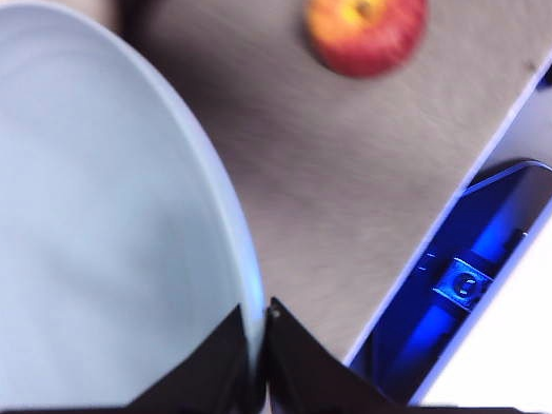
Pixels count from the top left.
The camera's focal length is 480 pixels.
(1) Estimate the true distance between the apple at <367, 15> and the point at <139, 334>. (in centimetres) Roughly is fine. Say it as you would aloud.
Solution: twenty-three centimetres
(2) Point to a blue plate.
Solution: <63, 229>
(3) Say whether the point at <202, 124> is located less than 20 centimetres from the camera that shot this.
Solution: no
(4) Need to know if the point at <441, 10> is further from the camera than the point at <263, 386>.
Solution: yes
